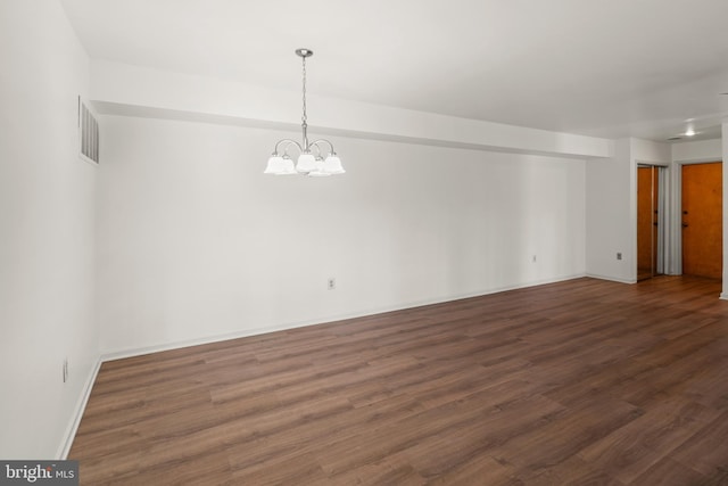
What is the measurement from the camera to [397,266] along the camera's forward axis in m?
5.30

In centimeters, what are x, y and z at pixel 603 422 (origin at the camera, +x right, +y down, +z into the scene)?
(152, 114, 247)

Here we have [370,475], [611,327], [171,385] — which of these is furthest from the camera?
[611,327]

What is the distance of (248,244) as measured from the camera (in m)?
4.23

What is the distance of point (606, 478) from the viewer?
1.97m

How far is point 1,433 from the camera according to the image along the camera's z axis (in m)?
1.38

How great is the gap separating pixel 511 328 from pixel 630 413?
73.6 inches

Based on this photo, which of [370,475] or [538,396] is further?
[538,396]

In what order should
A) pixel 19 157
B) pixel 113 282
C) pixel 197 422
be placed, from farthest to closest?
1. pixel 113 282
2. pixel 197 422
3. pixel 19 157

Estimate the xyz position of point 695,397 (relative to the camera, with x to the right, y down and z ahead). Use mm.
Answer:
(2360, 1101, 2770)

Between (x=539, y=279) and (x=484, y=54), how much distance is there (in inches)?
191

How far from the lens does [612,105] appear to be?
4.59 meters

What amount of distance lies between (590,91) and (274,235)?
3.71m

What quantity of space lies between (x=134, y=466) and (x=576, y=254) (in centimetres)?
748

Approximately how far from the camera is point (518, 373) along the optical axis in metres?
3.22

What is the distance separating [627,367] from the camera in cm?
333

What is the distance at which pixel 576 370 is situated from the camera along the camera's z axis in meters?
3.28

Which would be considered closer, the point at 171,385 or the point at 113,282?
the point at 171,385

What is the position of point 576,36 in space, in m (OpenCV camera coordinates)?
(1.53, -1.48, 2.80)

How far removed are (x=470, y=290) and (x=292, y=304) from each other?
290 cm

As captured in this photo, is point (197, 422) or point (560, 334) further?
point (560, 334)

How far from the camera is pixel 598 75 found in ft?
11.8

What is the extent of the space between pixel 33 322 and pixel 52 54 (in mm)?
1462
